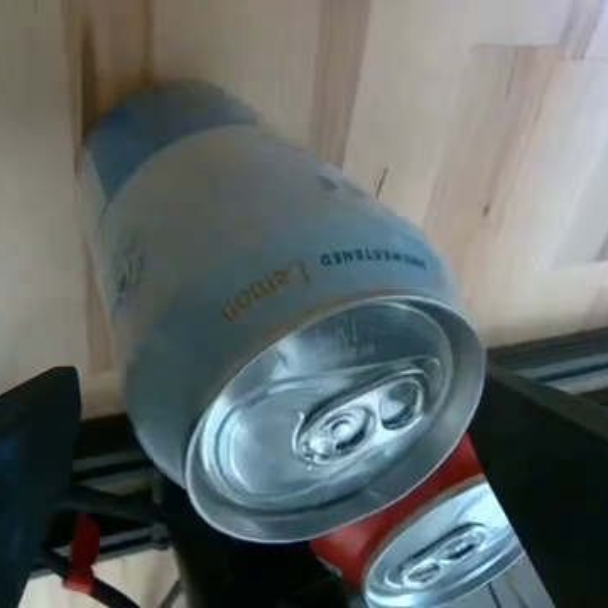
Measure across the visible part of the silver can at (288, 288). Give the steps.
Real span ≈ 5.2 cm
Endpoints: (122, 360), (420, 233)
Span in pixels = √((420 - 122)² + (360 - 233)²) = 324 px
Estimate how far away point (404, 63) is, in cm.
18.7
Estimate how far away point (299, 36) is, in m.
0.171
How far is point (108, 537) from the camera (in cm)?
25.2
